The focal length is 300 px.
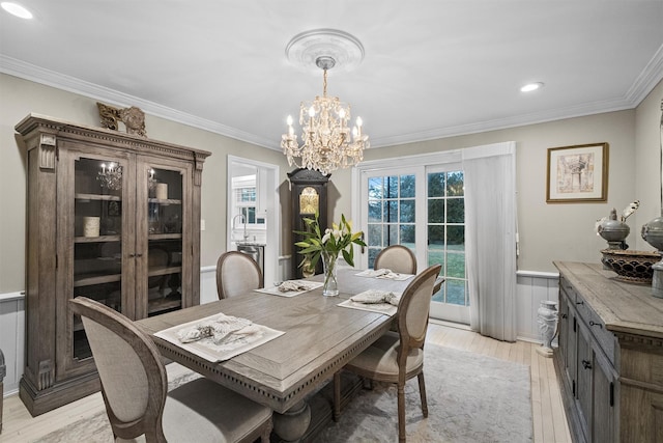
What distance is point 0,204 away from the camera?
214 cm

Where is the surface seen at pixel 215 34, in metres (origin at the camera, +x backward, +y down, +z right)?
(-1.82, -1.12, -0.69)

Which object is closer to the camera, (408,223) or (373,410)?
(373,410)

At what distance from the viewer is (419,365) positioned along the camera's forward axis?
1.83 m

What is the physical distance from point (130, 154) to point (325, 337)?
2237 millimetres

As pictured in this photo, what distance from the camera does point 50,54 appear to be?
205 centimetres

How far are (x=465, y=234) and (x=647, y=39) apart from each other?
216 centimetres

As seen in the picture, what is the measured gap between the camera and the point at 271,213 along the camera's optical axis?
4422 mm

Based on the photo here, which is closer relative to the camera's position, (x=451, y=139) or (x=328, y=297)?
(x=328, y=297)

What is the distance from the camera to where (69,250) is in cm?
216

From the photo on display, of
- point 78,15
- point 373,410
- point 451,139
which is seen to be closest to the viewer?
point 78,15

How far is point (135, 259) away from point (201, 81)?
155cm

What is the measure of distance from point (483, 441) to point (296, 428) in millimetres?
1170

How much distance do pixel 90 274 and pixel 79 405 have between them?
2.97 feet

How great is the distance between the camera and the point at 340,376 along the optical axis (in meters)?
2.18

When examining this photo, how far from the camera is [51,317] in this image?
81.7 inches

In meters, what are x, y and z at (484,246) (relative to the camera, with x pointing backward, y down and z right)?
(-3.41, 0.28, 1.72)

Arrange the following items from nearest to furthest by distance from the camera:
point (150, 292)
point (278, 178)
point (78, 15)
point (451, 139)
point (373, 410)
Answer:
point (78, 15) → point (373, 410) → point (150, 292) → point (451, 139) → point (278, 178)

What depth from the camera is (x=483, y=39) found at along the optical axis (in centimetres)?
186

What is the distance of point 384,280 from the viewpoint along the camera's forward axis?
8.68ft

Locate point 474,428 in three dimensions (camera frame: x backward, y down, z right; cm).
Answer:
(-189, 129, 89)

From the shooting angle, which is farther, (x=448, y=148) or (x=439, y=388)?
(x=448, y=148)

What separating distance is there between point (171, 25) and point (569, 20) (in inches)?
88.0
